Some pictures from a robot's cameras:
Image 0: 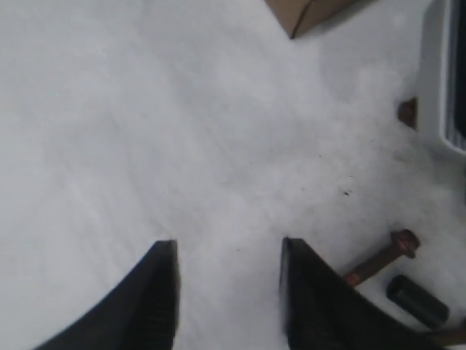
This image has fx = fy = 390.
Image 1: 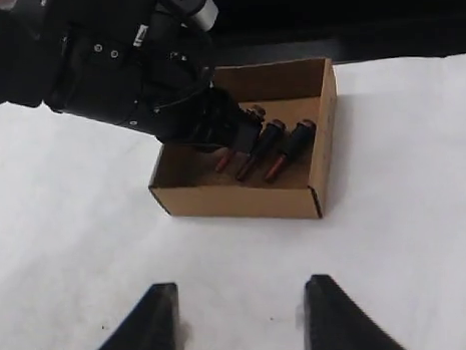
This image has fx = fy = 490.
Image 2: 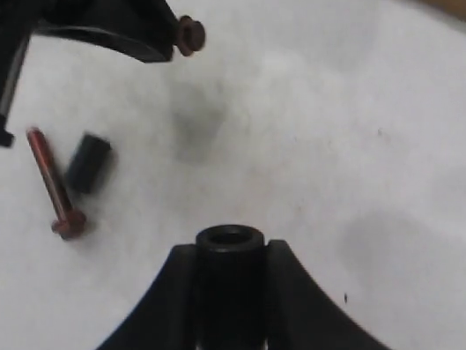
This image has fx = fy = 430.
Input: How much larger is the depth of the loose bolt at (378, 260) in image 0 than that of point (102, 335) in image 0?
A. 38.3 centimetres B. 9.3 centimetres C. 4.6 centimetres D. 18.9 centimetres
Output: D. 18.9 centimetres
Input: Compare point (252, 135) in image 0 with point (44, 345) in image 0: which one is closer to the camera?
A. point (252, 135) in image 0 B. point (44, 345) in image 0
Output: B. point (44, 345) in image 0
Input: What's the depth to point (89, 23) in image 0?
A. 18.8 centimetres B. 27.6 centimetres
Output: B. 27.6 centimetres
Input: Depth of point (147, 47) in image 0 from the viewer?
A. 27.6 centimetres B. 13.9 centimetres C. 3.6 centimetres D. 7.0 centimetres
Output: A. 27.6 centimetres
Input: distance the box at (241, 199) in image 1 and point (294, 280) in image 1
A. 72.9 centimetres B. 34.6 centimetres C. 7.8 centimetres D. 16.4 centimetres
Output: C. 7.8 centimetres
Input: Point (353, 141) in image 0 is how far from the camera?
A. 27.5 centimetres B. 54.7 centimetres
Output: A. 27.5 centimetres
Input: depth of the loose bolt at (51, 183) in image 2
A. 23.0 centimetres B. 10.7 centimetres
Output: A. 23.0 centimetres
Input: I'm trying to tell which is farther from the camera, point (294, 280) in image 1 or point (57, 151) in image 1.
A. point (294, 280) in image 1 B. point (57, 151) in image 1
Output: B. point (57, 151) in image 1
